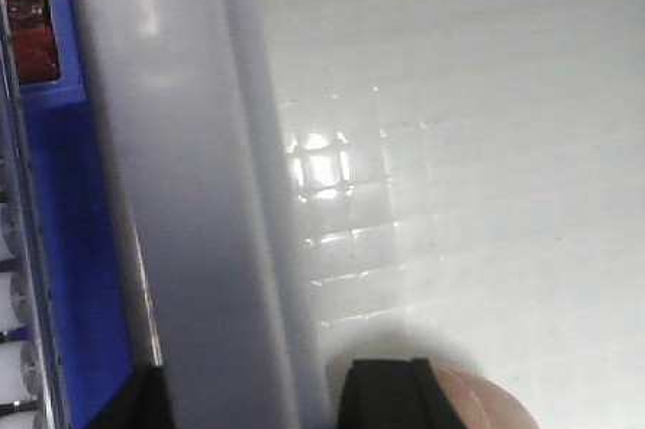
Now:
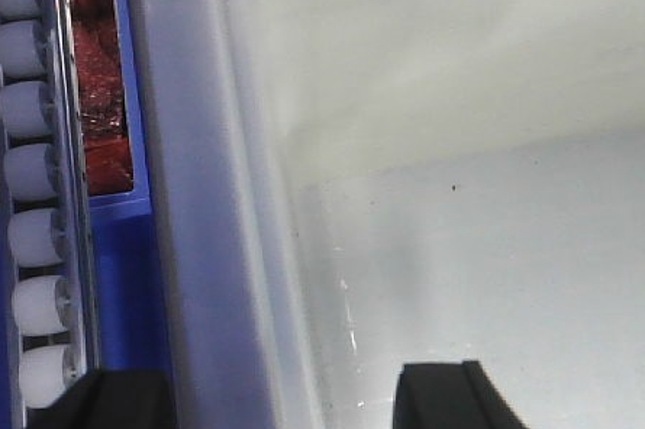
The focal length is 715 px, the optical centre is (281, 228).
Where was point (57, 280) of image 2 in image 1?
[0, 210]
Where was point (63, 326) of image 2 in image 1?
[9, 254]
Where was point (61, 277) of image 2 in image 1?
[4, 205]
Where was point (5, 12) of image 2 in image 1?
out of view
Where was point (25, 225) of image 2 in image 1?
out of view
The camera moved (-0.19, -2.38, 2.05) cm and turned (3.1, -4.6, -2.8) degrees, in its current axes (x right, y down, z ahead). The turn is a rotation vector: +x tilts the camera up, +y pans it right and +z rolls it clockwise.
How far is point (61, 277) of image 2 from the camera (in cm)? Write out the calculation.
Match in image 1: (4, 205)
Lens distortion: small
With the camera's turn undone = (4, 205) rotated by (-3.1, 4.6, 2.8) degrees = (69, 232)
Parallax in y = 232 - 277 = -45 px
Pixels from centre = 232 - 228 = 4 px
Depth = (focal length × move down - pixels from centre × move ahead) / parallax = (715 × (-2.38) - 4 × 2.05) / (-45) = (-1701.7 - 8.2) / (-45) = -1709.9 / (-45) = 38.0 cm
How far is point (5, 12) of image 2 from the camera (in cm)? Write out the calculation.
Match in image 1: out of view, so can't triangulate
Depth ≈ 40.3 cm
